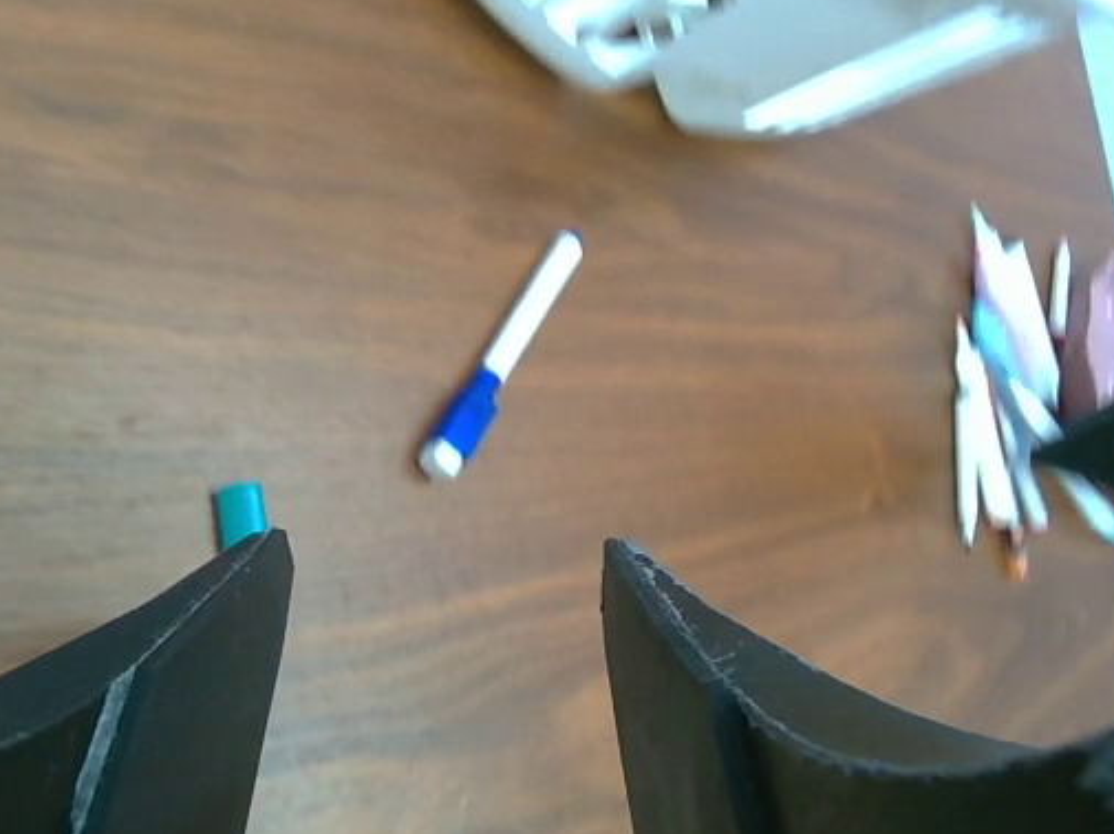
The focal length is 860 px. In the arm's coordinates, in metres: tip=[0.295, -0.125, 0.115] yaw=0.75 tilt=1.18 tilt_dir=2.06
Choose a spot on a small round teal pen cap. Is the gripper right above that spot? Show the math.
Small round teal pen cap: pixel (239, 499)
Spot straight below the gripper: (245, 585)
Error right in the image ~ -0.006 m
Error up in the image ~ 0.022 m
Image right, in the arm's axes = (cos(yaw), sin(yaw)) = (cos(0.75), sin(0.75)) = (0.732, 0.682)
Image up, in the arm's axes = (-sin(yaw), cos(yaw)) = (-0.682, 0.732)
Move = error right * image right + error up * image up = -0.006 * (0.732, 0.682) + 0.022 * (-0.682, 0.732) = (-0.019, 0.012) m
Goal = tip + move = (0.295, -0.125) + (-0.019, 0.012) = (0.276, -0.113) m
Length of the move = sqrt((-0.019)**2 + 0.012**2) = 0.022 m
Lined up (within 0.02 m)? 0.022 >= 0.02, so no
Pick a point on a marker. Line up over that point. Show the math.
Marker: pixel (455, 440)
Spot straight below the gripper: (245, 585)
Error right in the image ~ 0.059 m
Error up in the image ~ 0.046 m
Image right, in the arm's axes = (cos(yaw), sin(yaw)) = (cos(0.75), sin(0.75)) = (0.732, 0.682)
Image up, in the arm's axes = (-sin(yaw), cos(yaw)) = (-0.682, 0.732)
Move = error right * image right + error up * image up = 0.059 * (0.732, 0.682) + 0.046 * (-0.682, 0.732) = (0.012, 0.074) m
Goal = tip + move = (0.295, -0.125) + (0.012, 0.074) = (0.307, -0.051) m
Length of the move = sqrt(0.012**2 + 0.074**2) = 0.075 m
Lined up before moving (within 0.02 m)? 0.075 >= 0.02, so no
